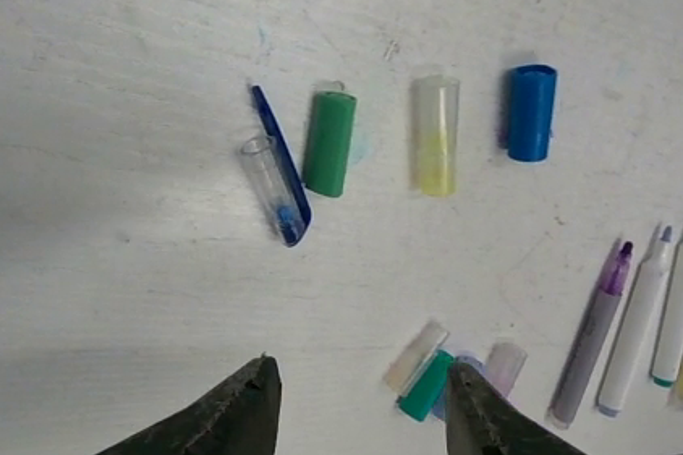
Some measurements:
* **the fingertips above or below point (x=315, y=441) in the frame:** above
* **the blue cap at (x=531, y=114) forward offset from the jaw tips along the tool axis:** 10.8 cm
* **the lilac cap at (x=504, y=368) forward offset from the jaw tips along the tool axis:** 8.2 cm
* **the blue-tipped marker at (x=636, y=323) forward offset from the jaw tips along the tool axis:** 11.6 cm
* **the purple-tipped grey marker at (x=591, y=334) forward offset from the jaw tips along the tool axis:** 10.4 cm
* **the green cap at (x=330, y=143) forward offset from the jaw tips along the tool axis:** 7.9 cm
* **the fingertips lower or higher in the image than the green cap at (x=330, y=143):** lower
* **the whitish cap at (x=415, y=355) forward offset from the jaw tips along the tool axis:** 7.1 cm
